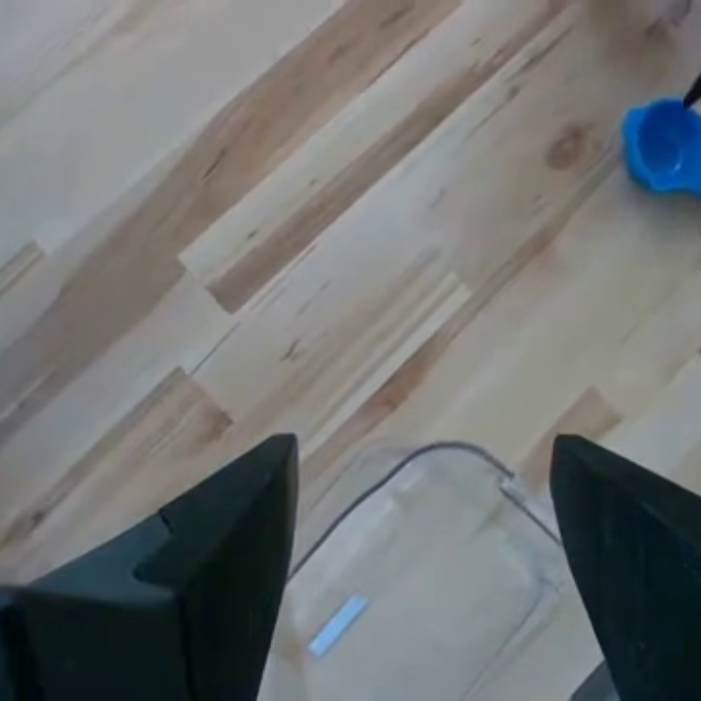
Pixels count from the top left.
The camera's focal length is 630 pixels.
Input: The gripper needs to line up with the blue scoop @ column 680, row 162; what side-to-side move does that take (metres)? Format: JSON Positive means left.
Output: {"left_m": -0.179}
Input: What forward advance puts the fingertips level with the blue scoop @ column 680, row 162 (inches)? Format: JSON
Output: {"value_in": 12.3}
